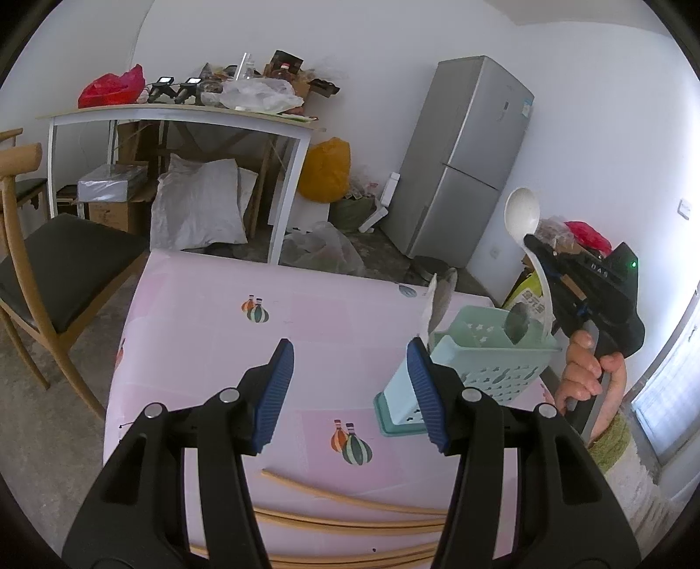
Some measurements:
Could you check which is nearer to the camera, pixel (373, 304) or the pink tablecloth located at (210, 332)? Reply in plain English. the pink tablecloth located at (210, 332)
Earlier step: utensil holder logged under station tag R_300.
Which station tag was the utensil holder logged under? It was logged under station tag R_300.
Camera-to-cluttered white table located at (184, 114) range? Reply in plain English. I'd say 23.2 in.
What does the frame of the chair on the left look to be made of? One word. Wood
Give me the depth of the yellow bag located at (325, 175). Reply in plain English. 62.4 in, roughly.
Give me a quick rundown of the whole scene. A table with a pink balloon-print cover has chopsticks lying on it and a pale teal utensil holder with utensils in it. A person's hand holds a black handheld device on the right. Behind are a silver fridge, a cluttered side table with bags around it, and a chair on the left.
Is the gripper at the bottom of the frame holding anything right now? No, its blue-tipped fingers are open with nothing held between them.
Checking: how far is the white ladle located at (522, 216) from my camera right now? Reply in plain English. Roughly 9.8 in.
